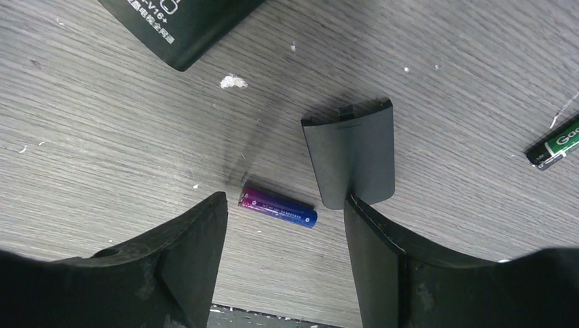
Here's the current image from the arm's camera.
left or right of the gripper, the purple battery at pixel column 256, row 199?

left

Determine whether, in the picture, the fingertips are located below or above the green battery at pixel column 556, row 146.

below

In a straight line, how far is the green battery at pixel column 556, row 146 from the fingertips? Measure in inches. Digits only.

5.0

